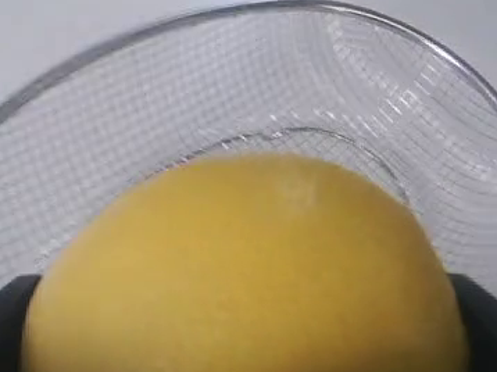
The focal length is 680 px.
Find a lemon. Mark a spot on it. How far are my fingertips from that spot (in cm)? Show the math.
Where the fingertips would meet: pixel (241, 322), depth ≈ 12.0 cm
Lemon: pixel (243, 337), depth ≈ 8.1 cm
Forward = object depth - fingertip depth = 8.1 - 12.0 = -3.9 cm
Right of the fingertips ≈ 0.0 cm
Down from the fingertips ≈ -0.8 cm
Distance = √(forward² + right² + down²) = √((-3.9)² + 0.0² + (-0.8)²) = 4.0 cm
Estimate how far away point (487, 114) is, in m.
0.362
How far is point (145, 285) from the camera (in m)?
0.086
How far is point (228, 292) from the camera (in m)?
0.084
